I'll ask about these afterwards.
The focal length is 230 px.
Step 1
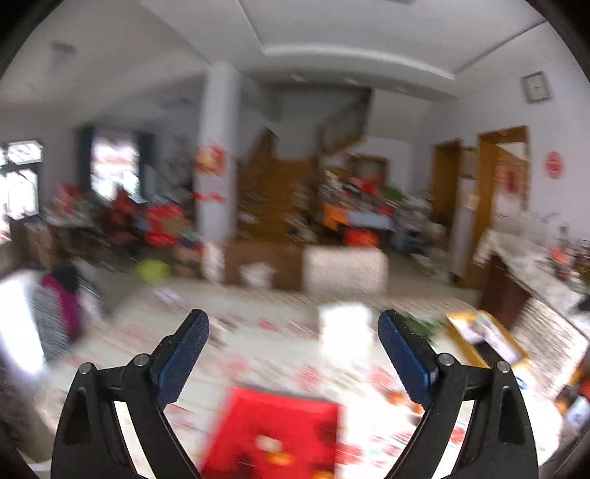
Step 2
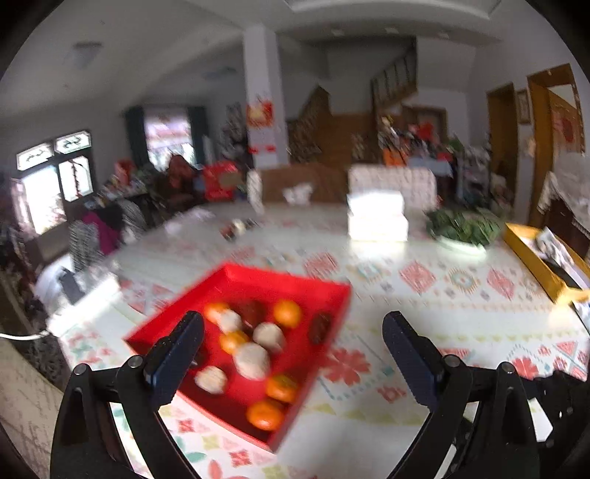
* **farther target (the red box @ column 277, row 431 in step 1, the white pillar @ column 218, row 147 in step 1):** white pillar
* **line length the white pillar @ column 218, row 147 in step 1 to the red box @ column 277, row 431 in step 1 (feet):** 8.9
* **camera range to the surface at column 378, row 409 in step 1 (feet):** 1.3
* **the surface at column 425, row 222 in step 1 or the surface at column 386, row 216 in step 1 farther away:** surface at column 425, row 222 in step 1
